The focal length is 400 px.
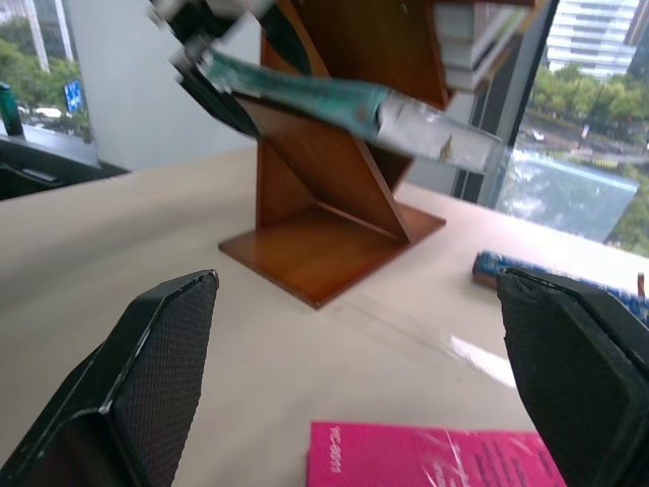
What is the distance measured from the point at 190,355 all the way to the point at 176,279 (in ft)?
0.056

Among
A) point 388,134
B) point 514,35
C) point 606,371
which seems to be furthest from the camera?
point 514,35

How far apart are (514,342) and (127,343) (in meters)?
0.080

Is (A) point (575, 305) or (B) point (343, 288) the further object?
(B) point (343, 288)

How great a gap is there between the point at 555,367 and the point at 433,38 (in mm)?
358

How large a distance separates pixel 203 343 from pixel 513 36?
1.391ft

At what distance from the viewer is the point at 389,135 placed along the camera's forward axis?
0.278 metres

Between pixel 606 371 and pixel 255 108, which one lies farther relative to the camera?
pixel 255 108

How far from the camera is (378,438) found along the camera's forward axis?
237 mm

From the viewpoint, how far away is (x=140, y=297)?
76mm

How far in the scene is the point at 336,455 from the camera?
0.739 ft

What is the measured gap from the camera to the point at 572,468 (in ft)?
0.228

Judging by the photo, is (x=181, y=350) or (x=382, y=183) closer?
(x=181, y=350)

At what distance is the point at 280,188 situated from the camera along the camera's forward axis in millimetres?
474

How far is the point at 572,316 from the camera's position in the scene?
0.231 feet

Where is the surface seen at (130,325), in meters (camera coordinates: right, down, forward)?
(-0.033, 0.014, 0.069)

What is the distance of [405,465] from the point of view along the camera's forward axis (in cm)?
22.2

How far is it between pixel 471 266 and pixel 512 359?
0.387 m

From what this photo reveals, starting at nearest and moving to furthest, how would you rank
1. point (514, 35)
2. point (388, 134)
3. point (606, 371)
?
point (606, 371) < point (388, 134) < point (514, 35)

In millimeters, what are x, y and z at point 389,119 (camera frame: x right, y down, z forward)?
(48, -85, 272)

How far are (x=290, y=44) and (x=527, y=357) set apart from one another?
0.324 m

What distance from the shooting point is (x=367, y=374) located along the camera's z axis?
302 millimetres

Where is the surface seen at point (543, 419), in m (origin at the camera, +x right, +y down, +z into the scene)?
(0.045, 0.035, 0.078)
